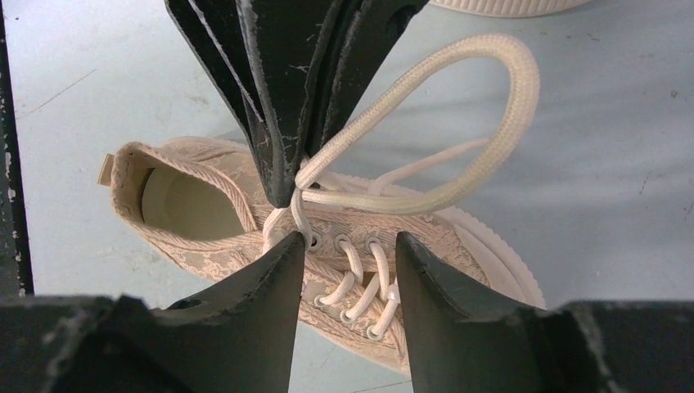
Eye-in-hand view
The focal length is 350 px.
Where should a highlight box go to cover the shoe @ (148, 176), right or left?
left

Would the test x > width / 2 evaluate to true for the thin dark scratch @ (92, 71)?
no

